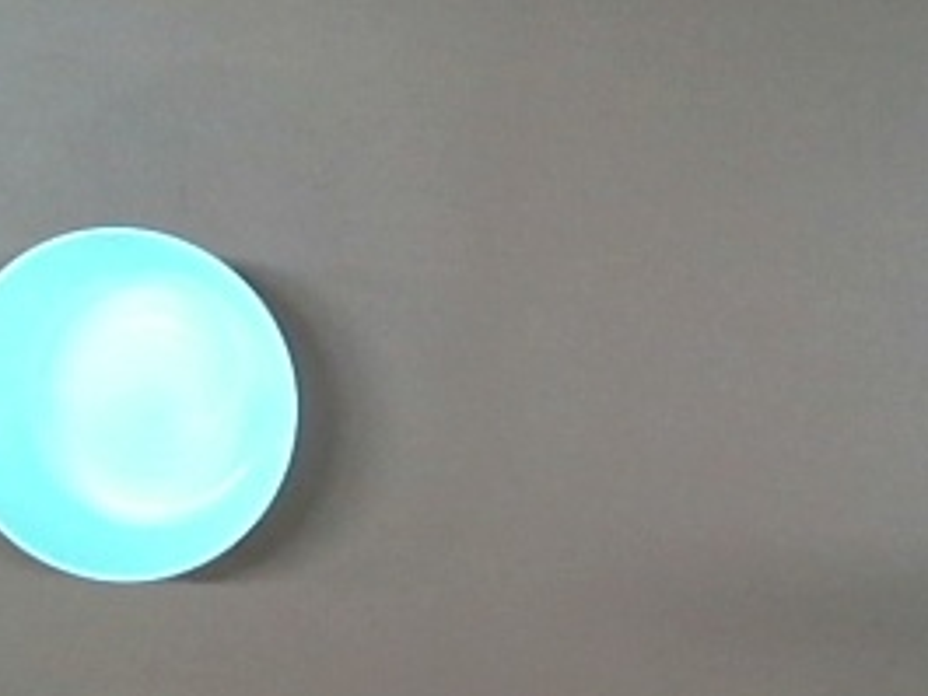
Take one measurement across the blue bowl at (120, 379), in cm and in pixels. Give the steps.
Real size ≈ 12.1 cm
Edges: (120, 229), (120, 578)
Apparent size = 578 − 229 = 349 px
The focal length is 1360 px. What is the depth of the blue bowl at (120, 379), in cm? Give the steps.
Depth = focal length × real size ÷ apparent size = 1360 × 12.1 ÷ 349 = 47.2 cm
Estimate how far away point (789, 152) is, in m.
0.486
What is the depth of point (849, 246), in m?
0.489
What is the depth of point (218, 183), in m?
0.491
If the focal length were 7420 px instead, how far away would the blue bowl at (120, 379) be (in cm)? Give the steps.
Depth = focal length × real size ÷ apparent size = 7420 × 12.1 ÷ 349 = 257.3 cm
